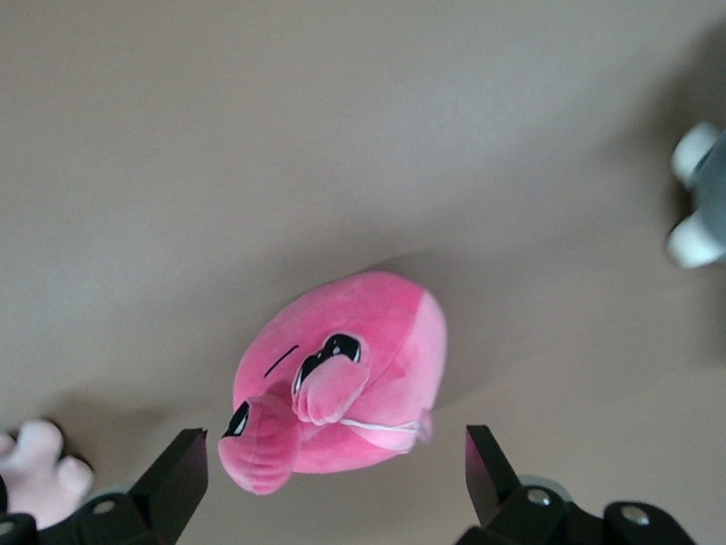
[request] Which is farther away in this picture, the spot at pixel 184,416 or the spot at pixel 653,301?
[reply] The spot at pixel 184,416.
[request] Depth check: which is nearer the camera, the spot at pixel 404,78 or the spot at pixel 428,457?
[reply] The spot at pixel 404,78.
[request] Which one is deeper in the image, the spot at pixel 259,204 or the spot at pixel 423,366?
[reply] The spot at pixel 259,204.
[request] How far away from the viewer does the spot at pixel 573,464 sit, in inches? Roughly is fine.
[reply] ~17in.
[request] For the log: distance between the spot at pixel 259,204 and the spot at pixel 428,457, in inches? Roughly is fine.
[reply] ~12in.
